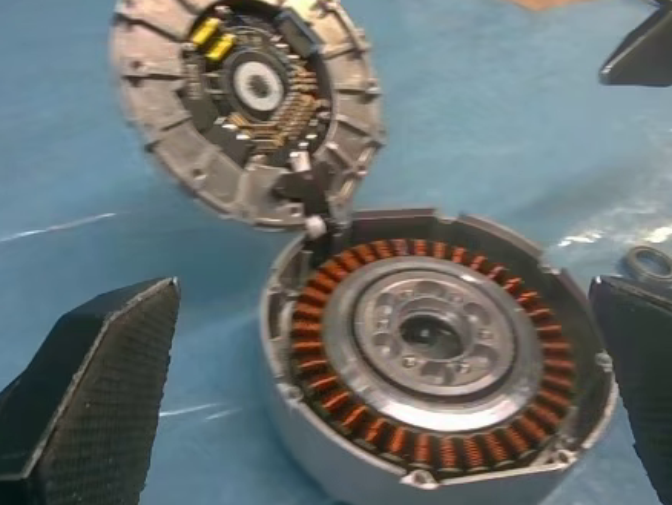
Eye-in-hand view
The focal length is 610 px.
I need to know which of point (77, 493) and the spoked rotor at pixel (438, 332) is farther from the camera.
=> Comparing how far point (77, 493) and the spoked rotor at pixel (438, 332) are from the camera, the farther is the spoked rotor at pixel (438, 332).
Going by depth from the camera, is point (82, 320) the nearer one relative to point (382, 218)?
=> yes
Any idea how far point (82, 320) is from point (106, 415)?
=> Measured point to point, point (82, 320) and point (106, 415) are 1.3 cm apart.
